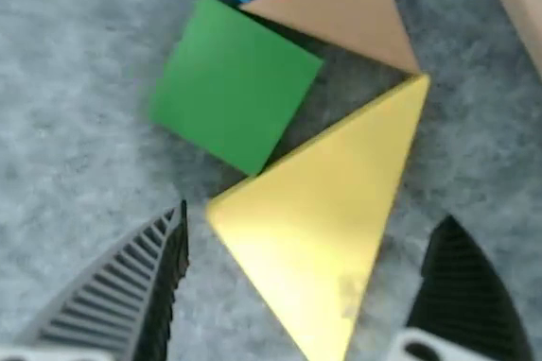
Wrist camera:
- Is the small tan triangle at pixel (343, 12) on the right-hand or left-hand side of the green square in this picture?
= right
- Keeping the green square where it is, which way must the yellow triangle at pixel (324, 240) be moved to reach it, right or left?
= left
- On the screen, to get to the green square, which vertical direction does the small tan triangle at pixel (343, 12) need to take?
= down
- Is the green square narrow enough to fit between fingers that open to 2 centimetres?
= No.
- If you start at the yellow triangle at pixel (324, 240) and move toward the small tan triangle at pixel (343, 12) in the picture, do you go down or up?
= up
